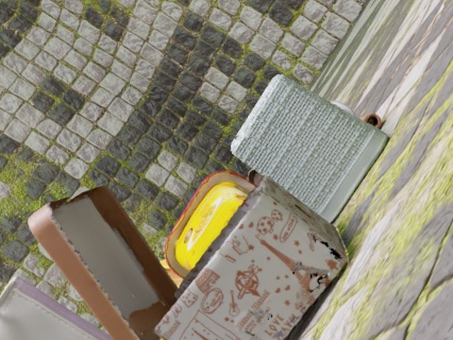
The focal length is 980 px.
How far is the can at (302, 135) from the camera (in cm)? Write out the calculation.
Edge pixels: (234, 141), (370, 141)
Real span ~ 14.4 cm
Span in the image = 370 - 234 = 136 px
Distance = focal length * real span / span in the image = 980 * 14.4 / 136 = 103.8 cm
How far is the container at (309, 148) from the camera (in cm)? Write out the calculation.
Edge pixels: (252, 109), (361, 181)
Real span ~ 11.6 cm
Span in the image = sqrt((361 - 252)**2 + (181 - 109)**2) = 131 px
Distance = focal length * real span / span in the image = 980 * 11.6 / 131 = 86.8 cm
